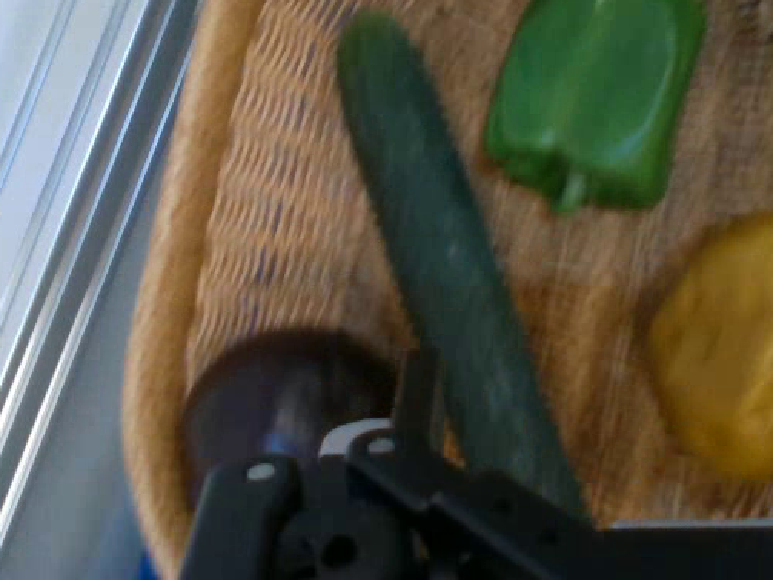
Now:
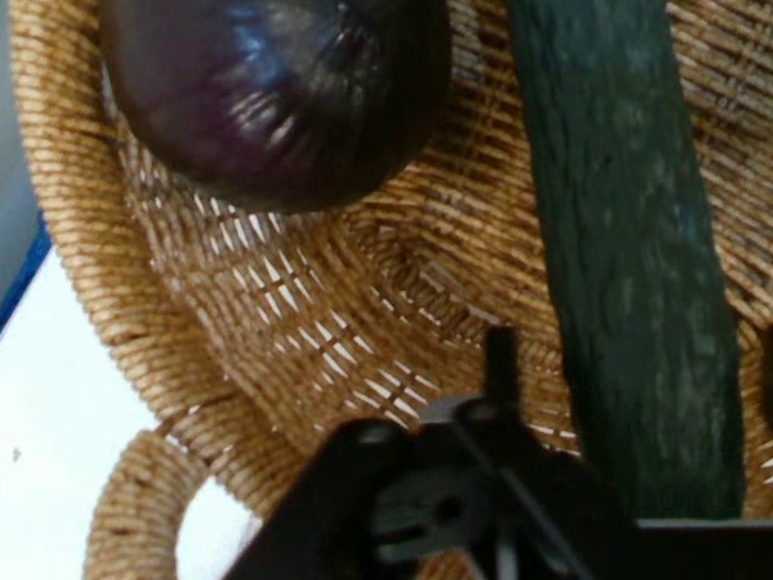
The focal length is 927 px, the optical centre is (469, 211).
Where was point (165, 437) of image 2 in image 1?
out of view
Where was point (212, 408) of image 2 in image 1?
out of view
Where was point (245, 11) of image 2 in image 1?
[268, 448]
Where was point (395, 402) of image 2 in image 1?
out of view
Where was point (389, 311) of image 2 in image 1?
out of view
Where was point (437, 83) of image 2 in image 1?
hidden
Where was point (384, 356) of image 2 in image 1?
out of view
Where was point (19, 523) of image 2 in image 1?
out of view
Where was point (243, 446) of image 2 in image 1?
out of view
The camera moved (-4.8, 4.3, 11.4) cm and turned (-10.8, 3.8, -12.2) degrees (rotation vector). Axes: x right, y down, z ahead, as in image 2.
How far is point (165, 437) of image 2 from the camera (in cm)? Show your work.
Match in image 1: out of view, so can't triangulate
Depth by eye ≈ 19.5 cm
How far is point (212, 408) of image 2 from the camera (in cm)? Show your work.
Match in image 1: out of view, so can't triangulate
Depth by eye ≈ 20.5 cm
